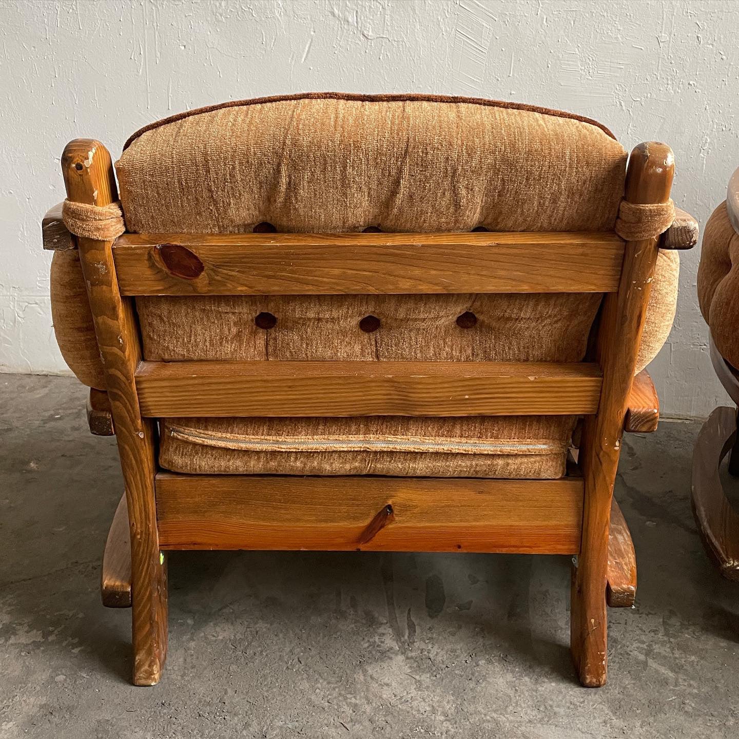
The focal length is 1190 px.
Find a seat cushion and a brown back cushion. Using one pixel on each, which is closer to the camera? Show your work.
Seat cushion: at (369, 446), depth ≈ 164.2 cm
Brown back cushion: at (371, 169), depth ≈ 146.0 cm
Compare the depths: 146.0 < 164.2
Closer: brown back cushion
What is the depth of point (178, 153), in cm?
146.0
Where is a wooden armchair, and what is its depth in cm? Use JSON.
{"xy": [367, 395], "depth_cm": 159.2}
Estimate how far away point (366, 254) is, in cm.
149.4
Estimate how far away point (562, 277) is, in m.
1.509
